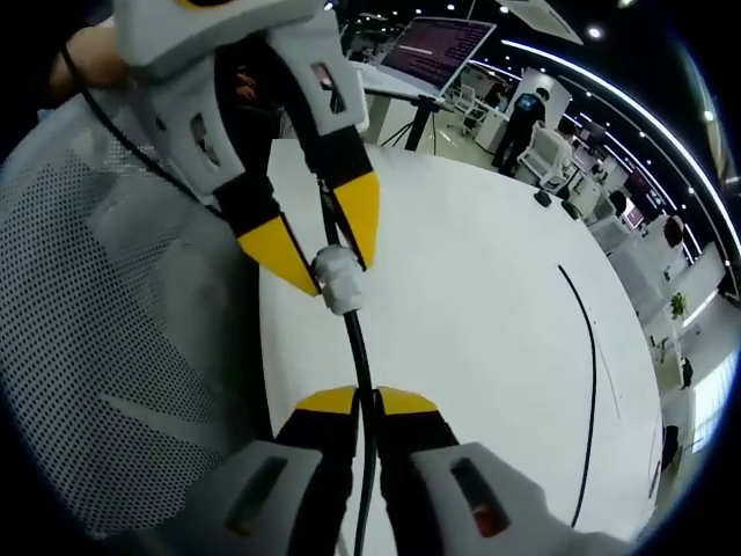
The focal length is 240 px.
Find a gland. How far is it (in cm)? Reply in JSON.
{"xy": [344, 293], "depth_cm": 10.7}
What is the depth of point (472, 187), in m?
0.495
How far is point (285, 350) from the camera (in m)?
0.197
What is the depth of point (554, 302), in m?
0.344
